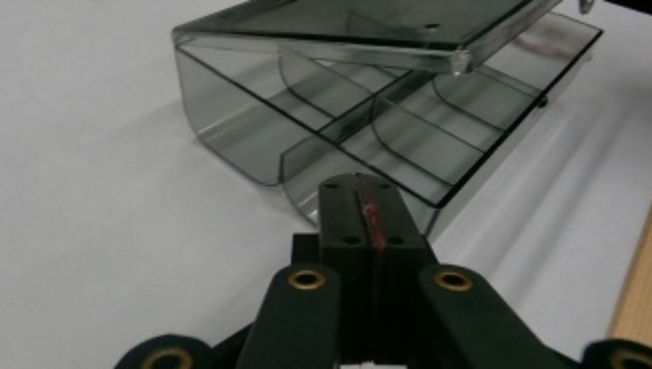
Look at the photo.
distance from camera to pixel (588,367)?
about 5.6 cm
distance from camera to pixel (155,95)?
about 22.1 cm
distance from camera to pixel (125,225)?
about 16.3 cm
